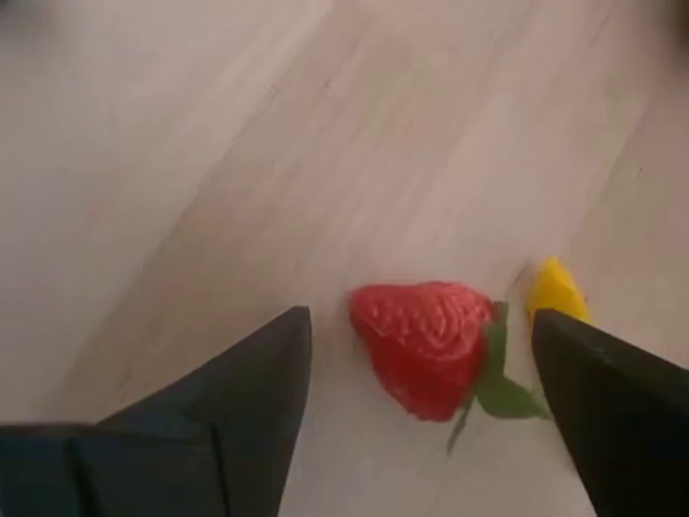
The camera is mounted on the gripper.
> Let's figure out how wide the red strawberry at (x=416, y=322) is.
0.026 meters
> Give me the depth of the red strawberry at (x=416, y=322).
0.103 meters
